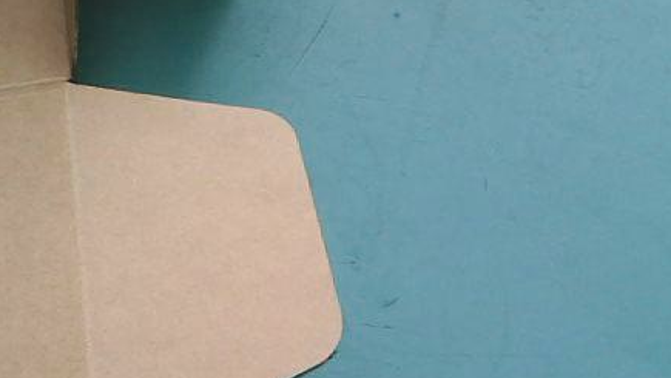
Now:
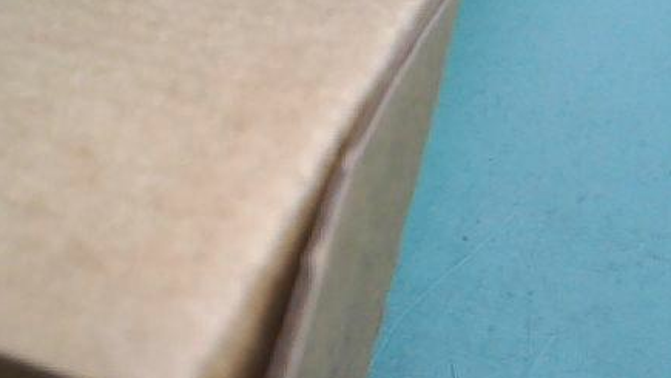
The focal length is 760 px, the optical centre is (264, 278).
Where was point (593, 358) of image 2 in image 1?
out of view
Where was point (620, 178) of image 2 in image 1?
out of view
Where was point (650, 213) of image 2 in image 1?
out of view
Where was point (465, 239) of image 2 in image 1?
out of view
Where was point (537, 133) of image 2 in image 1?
out of view
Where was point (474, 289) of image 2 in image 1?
out of view
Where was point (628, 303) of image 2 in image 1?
out of view
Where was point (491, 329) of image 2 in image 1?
out of view
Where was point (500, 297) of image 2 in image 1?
out of view
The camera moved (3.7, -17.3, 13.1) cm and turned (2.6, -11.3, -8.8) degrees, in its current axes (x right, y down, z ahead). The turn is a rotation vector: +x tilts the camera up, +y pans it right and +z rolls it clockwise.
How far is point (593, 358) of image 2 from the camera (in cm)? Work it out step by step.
Match in image 1: out of view, so can't triangulate
Depth ≈ 26.1 cm
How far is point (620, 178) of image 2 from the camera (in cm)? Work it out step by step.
Match in image 1: out of view, so can't triangulate
Depth ≈ 29.6 cm
